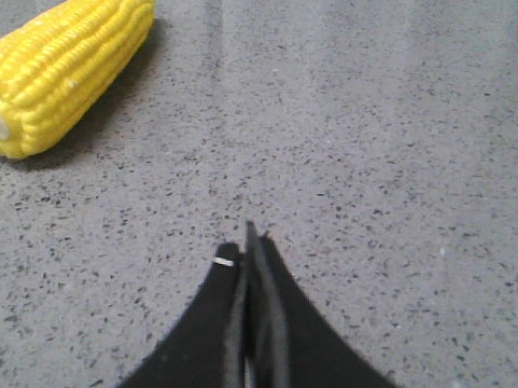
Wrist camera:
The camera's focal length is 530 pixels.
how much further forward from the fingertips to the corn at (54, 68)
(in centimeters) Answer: 13.1 centimeters along the approach axis.
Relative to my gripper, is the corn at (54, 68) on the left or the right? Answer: Left for the corn at (54, 68).
